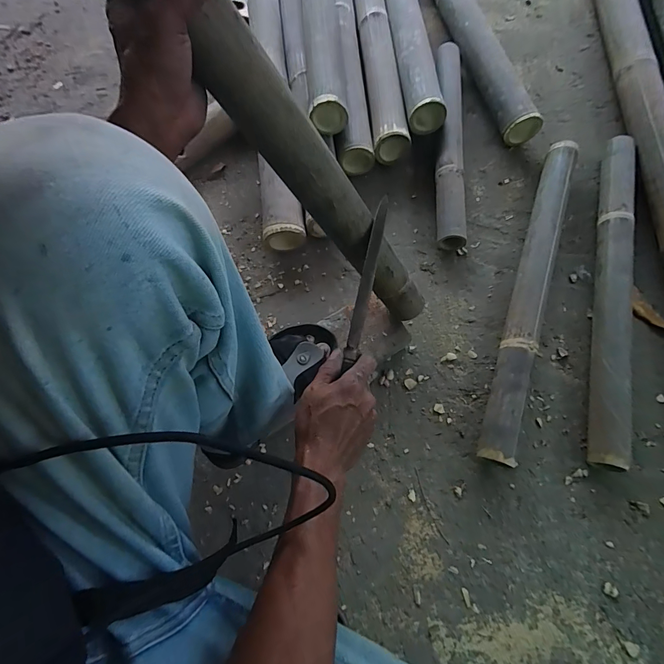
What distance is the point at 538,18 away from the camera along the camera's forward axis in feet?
3.524

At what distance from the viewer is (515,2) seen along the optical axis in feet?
3.610

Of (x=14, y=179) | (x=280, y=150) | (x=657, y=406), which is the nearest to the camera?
(x=14, y=179)

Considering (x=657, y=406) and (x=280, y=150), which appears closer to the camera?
(x=280, y=150)

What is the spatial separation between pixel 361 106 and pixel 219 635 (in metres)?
0.986

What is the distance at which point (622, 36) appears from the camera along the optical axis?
0.945m

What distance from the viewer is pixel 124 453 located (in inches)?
9.28

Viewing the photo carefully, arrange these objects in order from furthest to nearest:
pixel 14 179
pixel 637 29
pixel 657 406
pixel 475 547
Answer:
pixel 637 29 → pixel 657 406 → pixel 475 547 → pixel 14 179

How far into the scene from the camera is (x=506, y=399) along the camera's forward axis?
629 millimetres

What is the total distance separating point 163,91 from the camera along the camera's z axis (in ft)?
0.956

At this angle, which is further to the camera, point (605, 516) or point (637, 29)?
point (637, 29)

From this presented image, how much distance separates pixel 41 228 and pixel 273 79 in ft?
0.910

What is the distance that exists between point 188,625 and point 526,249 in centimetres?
80.0

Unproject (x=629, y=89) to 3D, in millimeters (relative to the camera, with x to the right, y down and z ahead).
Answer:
(710, -578, 885)

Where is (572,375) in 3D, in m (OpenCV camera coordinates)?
(0.455, 0.082, 0.700)

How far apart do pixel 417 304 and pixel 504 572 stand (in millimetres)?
453

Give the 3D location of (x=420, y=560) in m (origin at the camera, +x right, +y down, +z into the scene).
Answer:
(0.143, 0.370, 0.600)

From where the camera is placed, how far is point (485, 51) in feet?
3.060

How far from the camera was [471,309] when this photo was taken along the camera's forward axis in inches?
29.69

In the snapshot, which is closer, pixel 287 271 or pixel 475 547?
pixel 475 547

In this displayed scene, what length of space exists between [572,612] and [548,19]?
1450 mm

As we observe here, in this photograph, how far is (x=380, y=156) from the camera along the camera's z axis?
2.802ft

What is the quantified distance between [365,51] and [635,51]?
26.06 inches
